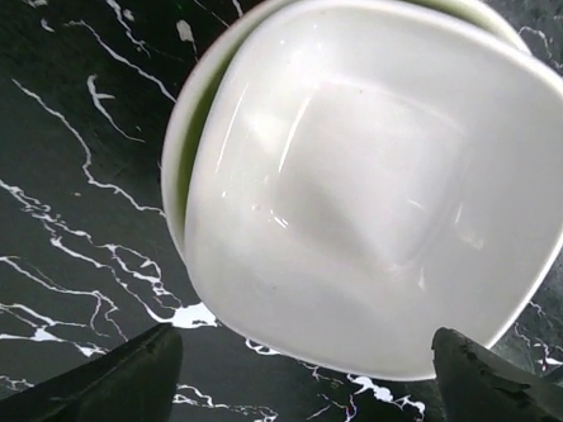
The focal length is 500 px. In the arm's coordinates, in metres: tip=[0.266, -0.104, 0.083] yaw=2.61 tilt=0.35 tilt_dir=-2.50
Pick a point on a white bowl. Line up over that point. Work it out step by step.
White bowl: at (393, 164)
Where the gripper would land: (287, 222)
Gap right in the image ≈ 0.035 m
Gap up in the image ≈ 0.035 m
Image right, in the arm's axes = (cos(yaw), sin(yaw)) = (cos(2.61), sin(2.61)) = (-0.862, 0.507)
Image up, in the arm's axes = (-sin(yaw), cos(yaw)) = (-0.507, -0.862)
Move = gap right × image right + gap up × image up = 0.035 × (-0.862, 0.507) + 0.035 × (-0.507, -0.862) = (-0.048, -0.012) m
Goal = tip + move = (0.266, -0.104) + (-0.048, -0.012) = (0.218, -0.116) m
Length of the move = √((-0.048)² + (-0.012)²) = 0.049 m
Lined up before the move (within 0.02 m)? 0.049 ≥ 0.02, so no
